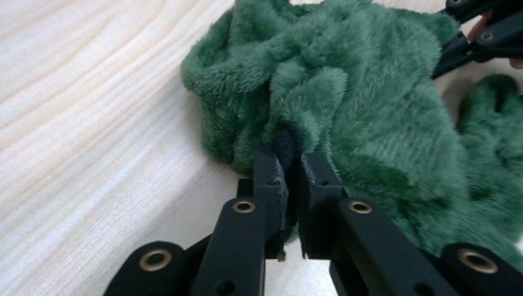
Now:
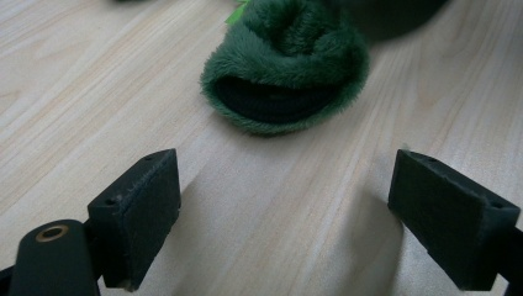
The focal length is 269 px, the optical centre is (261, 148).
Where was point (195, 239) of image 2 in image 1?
out of view
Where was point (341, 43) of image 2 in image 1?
moved
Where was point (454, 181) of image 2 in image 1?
on the gripper
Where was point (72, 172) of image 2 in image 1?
out of view
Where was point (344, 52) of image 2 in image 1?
moved
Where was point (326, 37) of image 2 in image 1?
moved
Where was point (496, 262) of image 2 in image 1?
on the gripper
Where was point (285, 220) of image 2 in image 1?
out of view
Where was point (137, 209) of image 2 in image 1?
on the gripper
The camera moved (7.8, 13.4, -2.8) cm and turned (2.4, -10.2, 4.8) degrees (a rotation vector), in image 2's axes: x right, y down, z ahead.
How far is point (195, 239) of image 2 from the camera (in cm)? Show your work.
In image 1: out of view, so can't triangulate
Estimated depth ≈ 9.7 cm
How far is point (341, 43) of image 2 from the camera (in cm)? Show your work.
In image 1: it moved, so can't triangulate
Estimated depth ≈ 10.2 cm
